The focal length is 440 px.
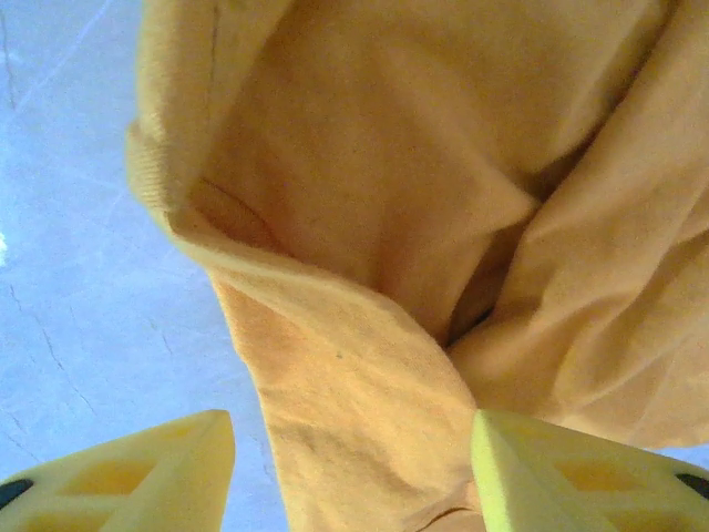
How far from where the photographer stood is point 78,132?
98 mm

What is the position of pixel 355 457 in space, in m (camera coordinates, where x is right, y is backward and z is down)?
(0.003, -0.157, 0.069)

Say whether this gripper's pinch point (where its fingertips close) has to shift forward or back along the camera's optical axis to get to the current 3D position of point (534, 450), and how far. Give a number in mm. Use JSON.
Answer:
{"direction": "back", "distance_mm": 22}

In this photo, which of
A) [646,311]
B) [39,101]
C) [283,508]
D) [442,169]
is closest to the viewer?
[39,101]

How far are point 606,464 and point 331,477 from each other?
115mm

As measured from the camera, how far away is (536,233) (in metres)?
0.123

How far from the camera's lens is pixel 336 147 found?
10.8cm

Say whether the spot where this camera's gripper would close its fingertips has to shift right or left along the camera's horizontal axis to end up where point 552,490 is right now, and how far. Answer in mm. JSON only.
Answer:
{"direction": "right", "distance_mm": 27}

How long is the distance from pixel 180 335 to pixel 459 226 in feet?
0.309

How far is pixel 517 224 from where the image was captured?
0.416 feet

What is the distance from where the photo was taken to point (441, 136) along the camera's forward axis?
11.1 centimetres

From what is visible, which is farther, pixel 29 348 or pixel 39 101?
pixel 29 348

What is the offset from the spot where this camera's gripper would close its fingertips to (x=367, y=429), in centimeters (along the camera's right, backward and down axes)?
(0.6, -5.7, 2.1)

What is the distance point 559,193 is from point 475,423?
2.68 inches

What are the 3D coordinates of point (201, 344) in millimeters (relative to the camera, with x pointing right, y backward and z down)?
(-49, -144, 25)

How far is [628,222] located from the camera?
4.83 inches

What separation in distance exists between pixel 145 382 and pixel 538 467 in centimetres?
13.2

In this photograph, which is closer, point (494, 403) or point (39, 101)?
point (39, 101)

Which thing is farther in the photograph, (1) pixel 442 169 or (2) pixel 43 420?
(2) pixel 43 420

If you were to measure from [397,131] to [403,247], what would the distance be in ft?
0.114

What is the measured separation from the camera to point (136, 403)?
0.515ft

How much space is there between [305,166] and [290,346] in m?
0.060

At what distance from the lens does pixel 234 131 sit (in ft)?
0.333

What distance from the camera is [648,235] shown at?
12.2 cm

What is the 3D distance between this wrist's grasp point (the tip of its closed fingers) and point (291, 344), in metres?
0.053

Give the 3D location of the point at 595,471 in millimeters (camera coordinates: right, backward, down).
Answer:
(41, -71, 34)

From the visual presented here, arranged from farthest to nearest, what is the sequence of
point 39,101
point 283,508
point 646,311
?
point 283,508
point 646,311
point 39,101
